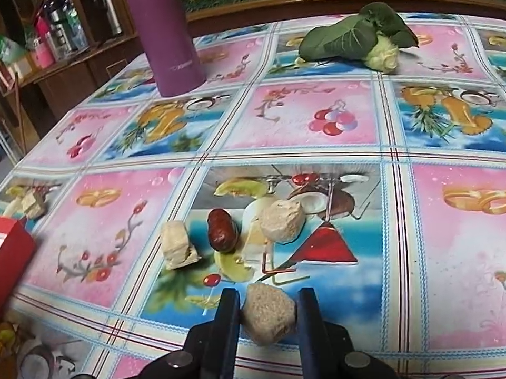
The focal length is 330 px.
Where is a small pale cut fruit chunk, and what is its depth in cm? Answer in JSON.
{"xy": [267, 313], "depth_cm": 11.4}
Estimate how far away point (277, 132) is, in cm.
26.1
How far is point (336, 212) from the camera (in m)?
0.186
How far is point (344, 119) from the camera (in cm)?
25.7
